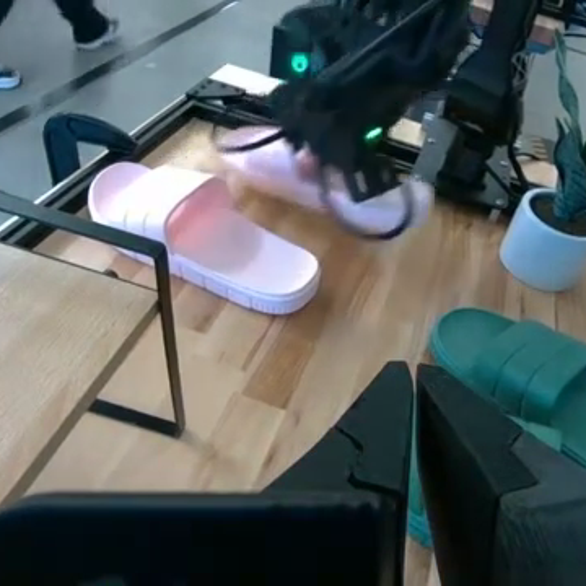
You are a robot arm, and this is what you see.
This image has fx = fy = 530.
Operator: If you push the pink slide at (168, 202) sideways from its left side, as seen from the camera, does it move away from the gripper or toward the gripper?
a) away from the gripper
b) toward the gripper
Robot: b
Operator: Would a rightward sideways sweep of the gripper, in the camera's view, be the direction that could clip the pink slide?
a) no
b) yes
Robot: a
